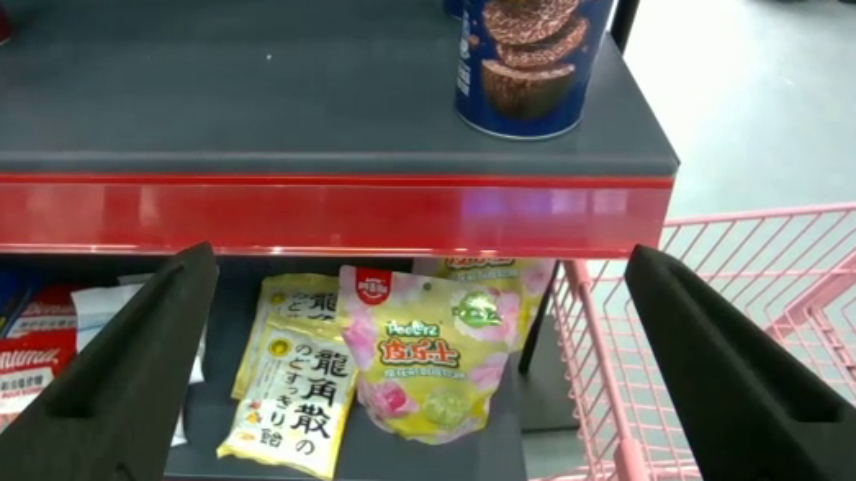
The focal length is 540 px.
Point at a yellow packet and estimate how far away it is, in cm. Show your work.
Position in the image: (290, 416)
Opposite edges: (275, 463), (311, 321)
Size in the image = sqrt((311 - 275)^2 + (463 - 321)^2) = 146 px
Real size ≈ 17.5 cm
Depth = focal length * real size / size in the image = 540 * 17.5 / 146 = 64.7 cm
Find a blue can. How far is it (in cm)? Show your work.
Position in the image: (534, 25)
Opposite edges: (460, 62), (593, 62)
Size in the image = 593 - 460 = 133 px
Real size ≈ 5.7 cm
Depth = focal length * real size / size in the image = 540 * 5.7 / 133 = 23.1 cm
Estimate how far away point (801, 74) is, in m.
2.14
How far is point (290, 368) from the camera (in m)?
0.63
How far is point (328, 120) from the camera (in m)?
0.27
